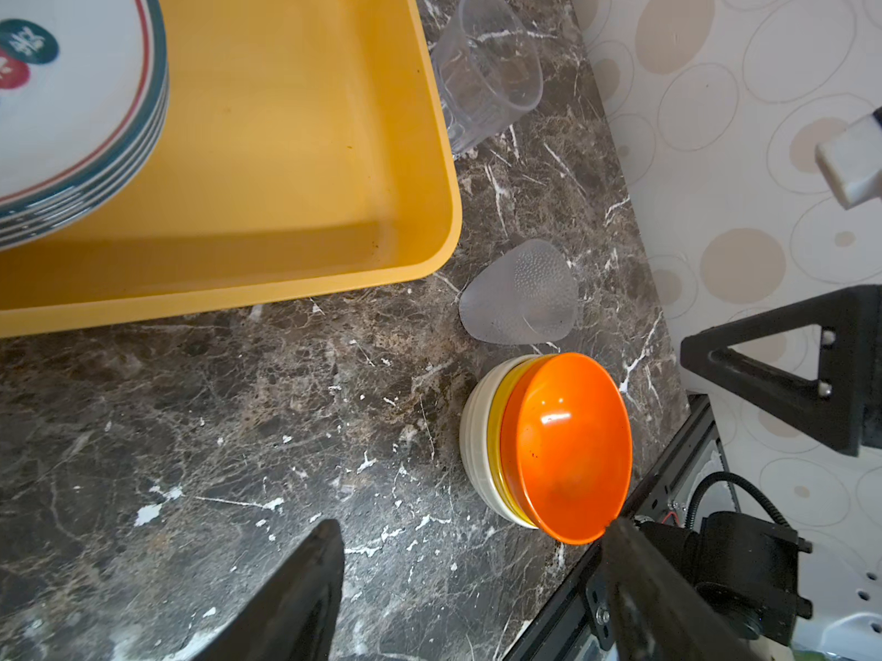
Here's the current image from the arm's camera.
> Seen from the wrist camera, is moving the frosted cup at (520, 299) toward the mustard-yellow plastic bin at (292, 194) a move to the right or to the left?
Left
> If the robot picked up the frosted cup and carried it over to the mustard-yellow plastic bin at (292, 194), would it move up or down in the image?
Up
